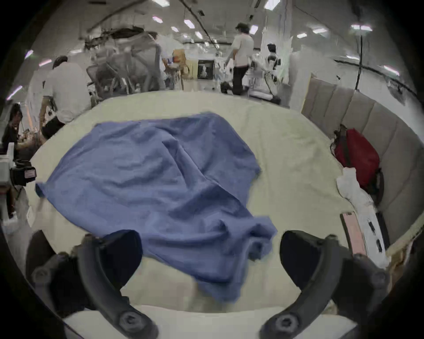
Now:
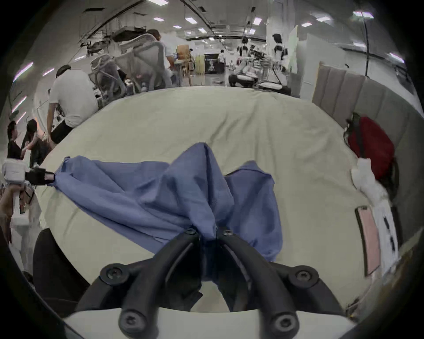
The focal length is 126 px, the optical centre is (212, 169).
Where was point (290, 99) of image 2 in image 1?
[281, 110]
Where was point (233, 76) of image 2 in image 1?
[225, 83]
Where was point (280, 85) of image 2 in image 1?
[271, 95]
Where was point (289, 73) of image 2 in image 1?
[280, 83]
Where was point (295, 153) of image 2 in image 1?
[285, 163]
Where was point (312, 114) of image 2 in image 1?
[301, 125]
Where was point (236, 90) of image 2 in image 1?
[229, 99]
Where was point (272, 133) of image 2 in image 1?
[264, 143]
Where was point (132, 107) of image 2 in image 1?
[126, 108]
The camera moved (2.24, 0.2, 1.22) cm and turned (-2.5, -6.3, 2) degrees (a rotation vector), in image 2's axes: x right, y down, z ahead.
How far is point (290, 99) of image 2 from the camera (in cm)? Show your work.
Same point in image 1: (281, 110)
Lens distortion: too large to triangulate
Depth ≈ 64.9 cm
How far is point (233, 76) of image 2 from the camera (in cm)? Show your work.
Same point in image 1: (225, 83)
Lens distortion: too large to triangulate
Depth ≈ 274.5 cm
